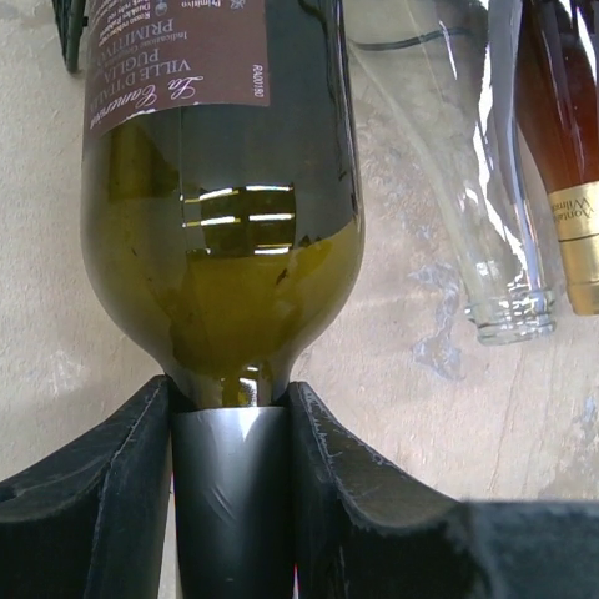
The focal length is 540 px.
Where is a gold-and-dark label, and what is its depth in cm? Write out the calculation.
Position in the image: (585, 205)
Opposite edges: (581, 186), (593, 234)
Span in pixels = sqrt((593 - 581)**2 + (234 - 186)**2) = 49 px
Real span ~ 2.4 cm
Distance = focal length * real span / span in pixels = 540 * 2.4 / 49 = 26.4 cm
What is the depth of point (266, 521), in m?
0.116
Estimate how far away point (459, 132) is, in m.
0.205
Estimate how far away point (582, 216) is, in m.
0.255
